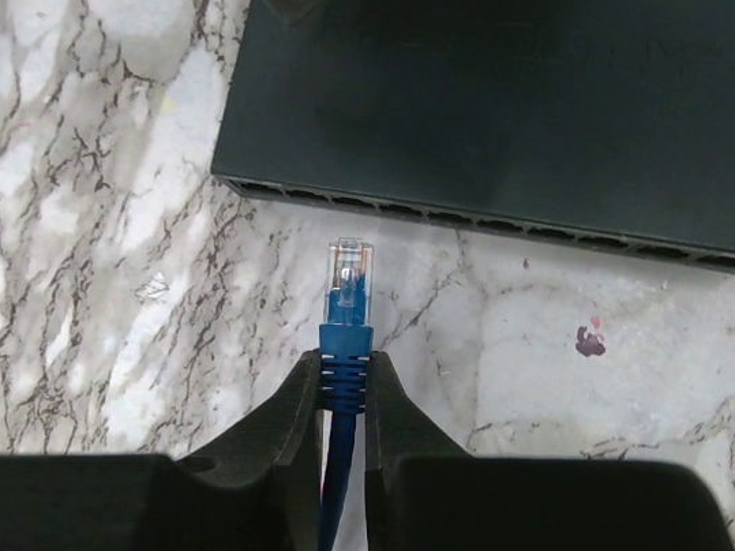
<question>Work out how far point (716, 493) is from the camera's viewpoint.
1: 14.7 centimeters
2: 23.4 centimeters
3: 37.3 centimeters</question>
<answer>1: 14.7 centimeters</answer>
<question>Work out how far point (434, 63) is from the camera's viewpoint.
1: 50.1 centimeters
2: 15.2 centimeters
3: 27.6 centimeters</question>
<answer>2: 15.2 centimeters</answer>
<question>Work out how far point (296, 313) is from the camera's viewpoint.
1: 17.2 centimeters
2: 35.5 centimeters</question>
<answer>1: 17.2 centimeters</answer>
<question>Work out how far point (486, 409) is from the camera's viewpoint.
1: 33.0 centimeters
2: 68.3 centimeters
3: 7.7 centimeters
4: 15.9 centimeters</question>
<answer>4: 15.9 centimeters</answer>
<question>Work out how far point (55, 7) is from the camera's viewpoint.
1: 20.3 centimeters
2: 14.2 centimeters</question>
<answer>1: 20.3 centimeters</answer>
